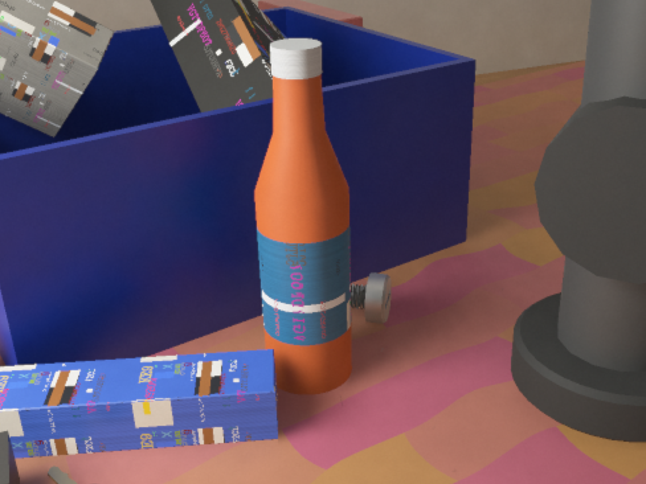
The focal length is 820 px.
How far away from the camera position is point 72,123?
811mm

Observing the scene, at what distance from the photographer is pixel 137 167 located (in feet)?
1.792

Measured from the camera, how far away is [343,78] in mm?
837

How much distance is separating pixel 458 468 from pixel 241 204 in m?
0.243

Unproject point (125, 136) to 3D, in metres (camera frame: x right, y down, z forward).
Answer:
(-0.127, -0.068, 0.534)

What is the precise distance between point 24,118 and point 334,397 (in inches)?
15.46

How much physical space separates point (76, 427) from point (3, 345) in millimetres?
117

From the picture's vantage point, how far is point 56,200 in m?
0.524

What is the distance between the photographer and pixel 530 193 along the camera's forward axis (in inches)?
33.52

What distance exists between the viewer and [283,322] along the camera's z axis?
21.12 inches

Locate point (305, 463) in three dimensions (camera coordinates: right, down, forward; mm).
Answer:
(-11, 134, 498)

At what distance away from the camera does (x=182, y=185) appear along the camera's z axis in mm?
570

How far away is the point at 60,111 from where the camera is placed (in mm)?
706
